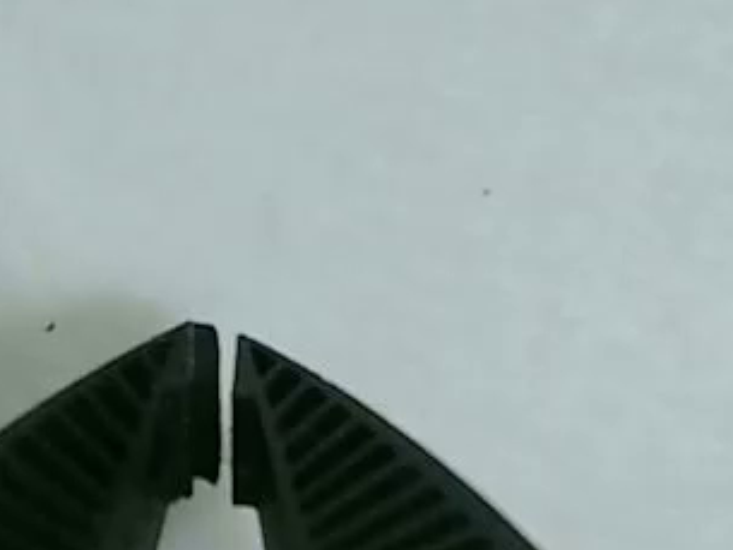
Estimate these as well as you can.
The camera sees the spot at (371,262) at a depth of 5.5 inches.
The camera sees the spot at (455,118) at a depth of 5.5 inches.
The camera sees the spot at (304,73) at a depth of 5.3 inches.
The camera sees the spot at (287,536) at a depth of 3.9 inches.
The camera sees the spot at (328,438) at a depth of 4.4 inches.
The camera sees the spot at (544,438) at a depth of 5.7 inches.
